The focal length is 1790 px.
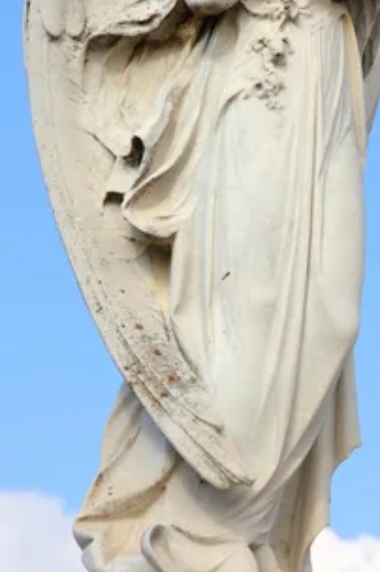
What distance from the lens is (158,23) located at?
7145 mm

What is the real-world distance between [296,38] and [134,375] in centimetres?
148

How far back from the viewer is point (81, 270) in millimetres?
6826

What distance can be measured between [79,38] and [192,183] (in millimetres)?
850

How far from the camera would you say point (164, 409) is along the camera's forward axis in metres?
6.39

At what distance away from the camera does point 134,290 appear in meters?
6.78

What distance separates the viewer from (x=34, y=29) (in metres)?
7.19

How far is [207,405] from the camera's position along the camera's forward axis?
20.8ft

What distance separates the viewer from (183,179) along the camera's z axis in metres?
6.89

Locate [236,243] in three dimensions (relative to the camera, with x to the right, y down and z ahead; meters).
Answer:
(0.17, -0.16, 6.57)

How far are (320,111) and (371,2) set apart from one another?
0.73 metres

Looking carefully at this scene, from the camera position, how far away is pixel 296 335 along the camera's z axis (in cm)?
647

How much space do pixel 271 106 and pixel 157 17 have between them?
2.28 ft

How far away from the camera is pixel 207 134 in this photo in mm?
6899

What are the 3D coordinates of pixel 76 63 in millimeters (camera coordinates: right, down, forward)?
(-458, -896, 7205)

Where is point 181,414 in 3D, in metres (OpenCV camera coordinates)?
(-0.03, 0.46, 6.34)

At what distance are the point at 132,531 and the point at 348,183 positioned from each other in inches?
61.4

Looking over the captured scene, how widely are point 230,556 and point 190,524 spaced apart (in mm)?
186
